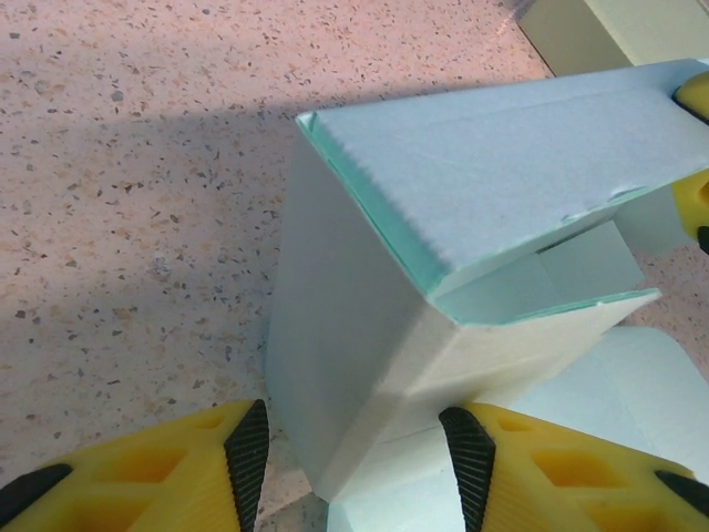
**Is the straight-line separation between the pale green box at 579,36 and the gripper's fingertips more than 14 inches?
[A] No
[B] Yes**
A

**State whether the paper box at 456,259 lies to the right or left of the pale green box at 579,36 as seen in the image.
[A] right
[B] left**
B

**For the gripper to move toward the paper box at 456,259, is the correct image-space direction up or down?
[A] down
[B] up**
B

